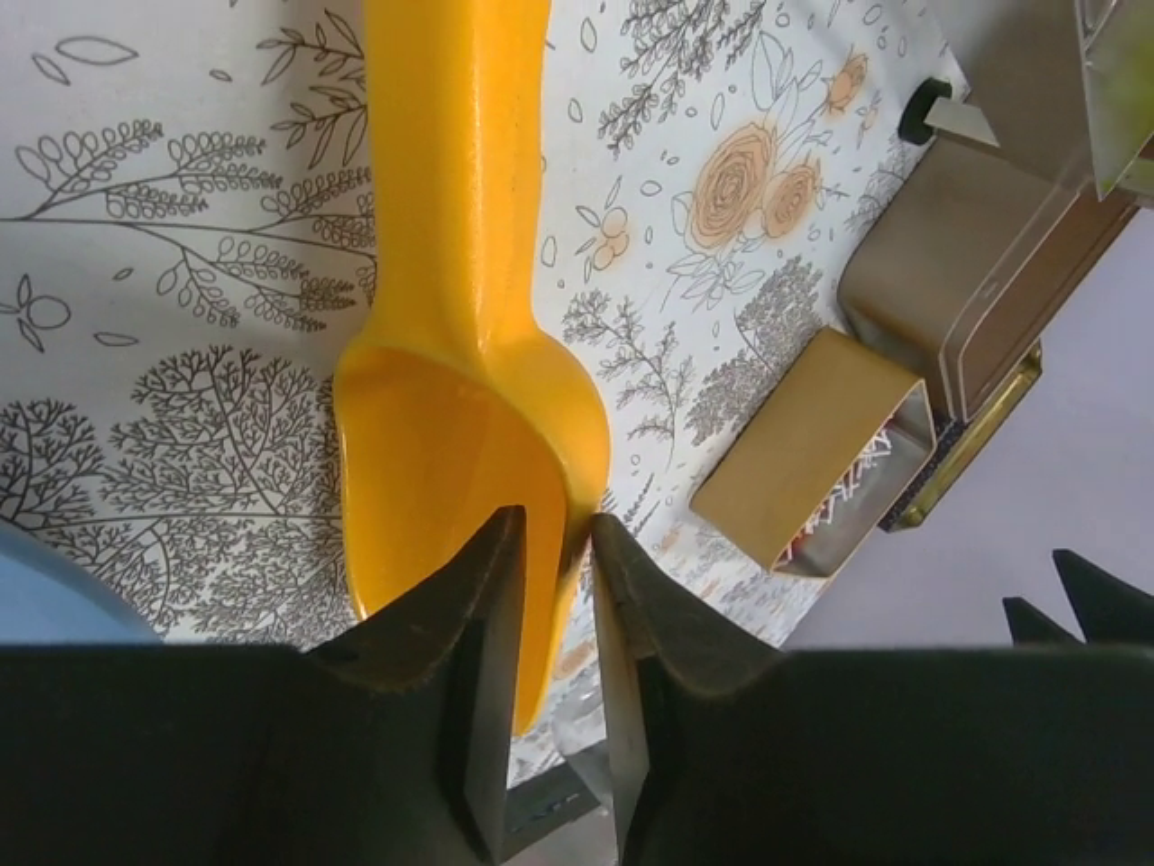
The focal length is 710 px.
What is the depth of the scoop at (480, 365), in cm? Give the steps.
True size: about 4.9 cm
Edges: (339, 365), (579, 365)
Size in the image = 579 - 339 = 240 px
Distance from the camera = focal length * true size / size in the image = 710 * 4.9 / 240 = 14.5 cm
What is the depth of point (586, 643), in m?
0.37
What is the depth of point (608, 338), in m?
0.22
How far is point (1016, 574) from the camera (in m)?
0.81
